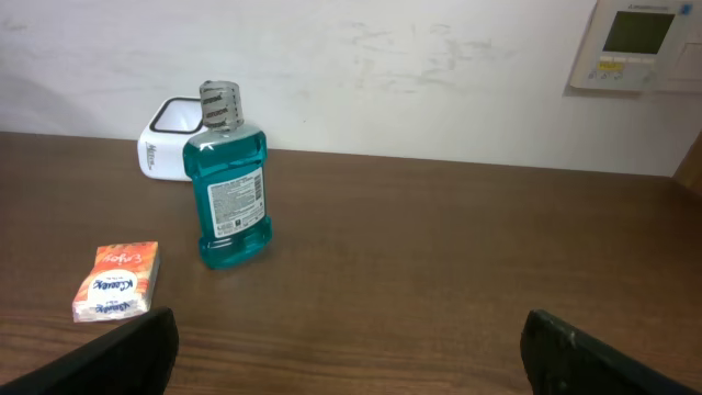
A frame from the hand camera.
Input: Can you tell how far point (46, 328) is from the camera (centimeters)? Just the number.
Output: 28.3
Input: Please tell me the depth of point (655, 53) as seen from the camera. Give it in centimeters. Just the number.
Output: 54.8
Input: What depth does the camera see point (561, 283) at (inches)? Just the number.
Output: 14.4
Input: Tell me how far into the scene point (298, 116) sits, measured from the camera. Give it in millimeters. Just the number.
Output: 612
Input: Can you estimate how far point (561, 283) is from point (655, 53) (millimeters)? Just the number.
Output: 444
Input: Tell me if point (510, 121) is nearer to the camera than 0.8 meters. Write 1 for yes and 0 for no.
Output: 1
